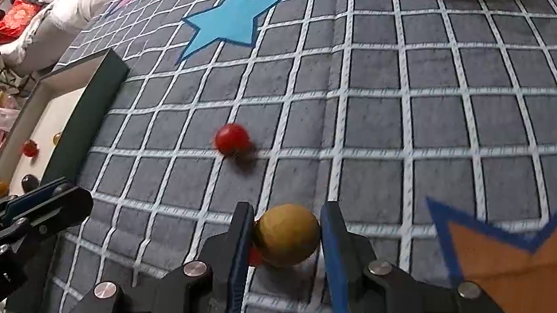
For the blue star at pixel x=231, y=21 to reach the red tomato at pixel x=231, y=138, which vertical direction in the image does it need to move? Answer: down
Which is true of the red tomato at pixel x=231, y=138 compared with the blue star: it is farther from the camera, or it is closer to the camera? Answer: closer
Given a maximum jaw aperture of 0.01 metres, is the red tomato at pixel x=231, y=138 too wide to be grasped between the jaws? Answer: yep
